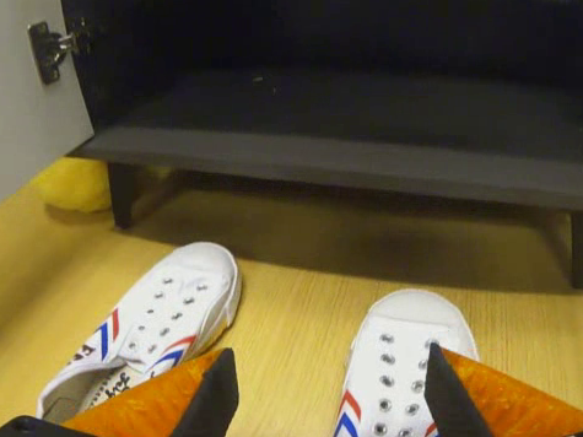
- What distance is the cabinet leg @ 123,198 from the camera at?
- 384 mm, roughly.
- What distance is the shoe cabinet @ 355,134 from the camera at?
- 287 mm, roughly.
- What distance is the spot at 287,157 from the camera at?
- 264 mm, roughly.
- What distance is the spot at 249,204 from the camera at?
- 420 mm, roughly.
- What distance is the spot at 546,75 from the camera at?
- 374 mm, roughly.
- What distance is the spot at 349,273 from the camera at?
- 327 mm, roughly.
